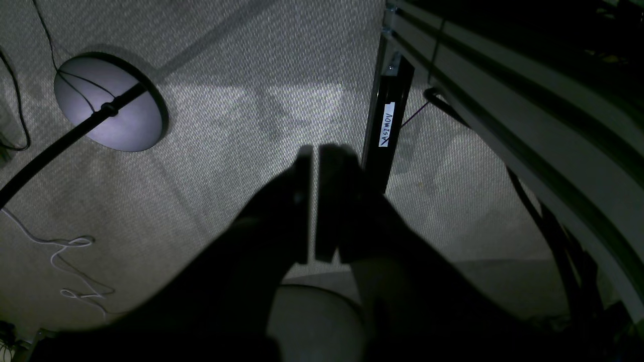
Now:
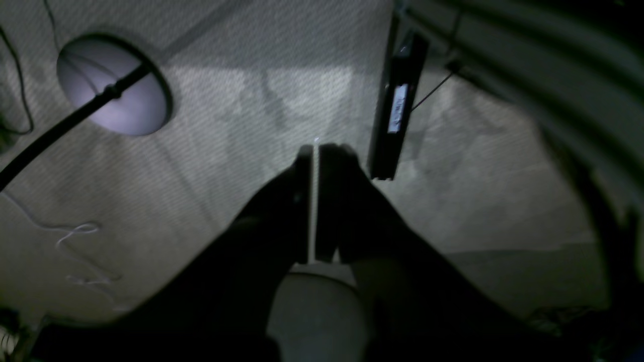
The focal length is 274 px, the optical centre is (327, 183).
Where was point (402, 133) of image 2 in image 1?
[392, 148]
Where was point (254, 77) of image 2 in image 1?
[248, 94]
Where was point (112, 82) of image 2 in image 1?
[109, 100]
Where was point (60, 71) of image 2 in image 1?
[57, 89]
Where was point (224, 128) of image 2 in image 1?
[218, 143]
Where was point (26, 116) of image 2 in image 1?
[23, 132]
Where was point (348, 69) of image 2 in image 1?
[339, 86]
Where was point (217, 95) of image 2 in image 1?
[212, 111]
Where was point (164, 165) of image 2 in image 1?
[159, 179]
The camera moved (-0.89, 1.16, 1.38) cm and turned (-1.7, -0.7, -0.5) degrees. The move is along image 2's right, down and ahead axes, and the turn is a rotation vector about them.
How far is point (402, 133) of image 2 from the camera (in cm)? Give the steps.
Same point in image 1: (392, 148)
Lens distortion: small
With the camera's turn undone = (392, 148) rotated by (1.7, 0.7, 0.5) degrees = (396, 140)
Shift in y = 140 - 133 = 7 px, too small to triangulate
Depth: about 62.7 cm
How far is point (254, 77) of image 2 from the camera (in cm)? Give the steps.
Same point in image 1: (248, 94)
Lens distortion: small
With the camera's turn undone = (248, 94) rotated by (1.7, 0.7, 0.5) degrees = (252, 85)
Shift in y = 85 - 77 = 8 px, too small to triangulate
Depth: about 59.9 cm
